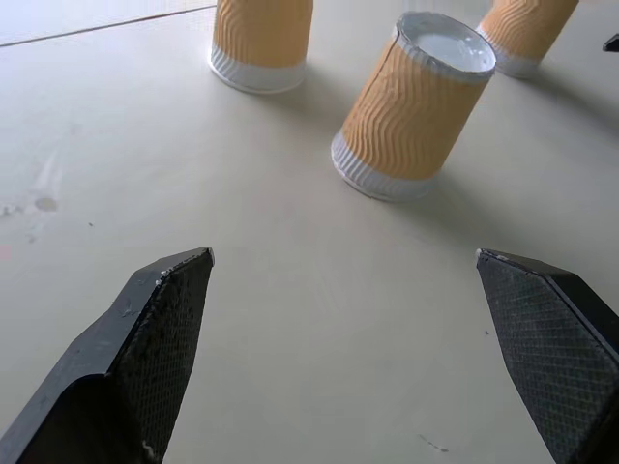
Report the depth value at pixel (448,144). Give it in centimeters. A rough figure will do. Roughly 22 centimeters.
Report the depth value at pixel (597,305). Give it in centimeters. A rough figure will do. Roughly 7 centimeters.
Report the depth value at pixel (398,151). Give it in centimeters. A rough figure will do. Roughly 21 centimeters.
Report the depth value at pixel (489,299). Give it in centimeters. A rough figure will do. Roughly 9 centimeters.
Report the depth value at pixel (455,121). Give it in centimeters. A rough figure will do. Roughly 20 centimeters.
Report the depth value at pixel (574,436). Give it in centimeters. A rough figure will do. Roughly 6 centimeters.
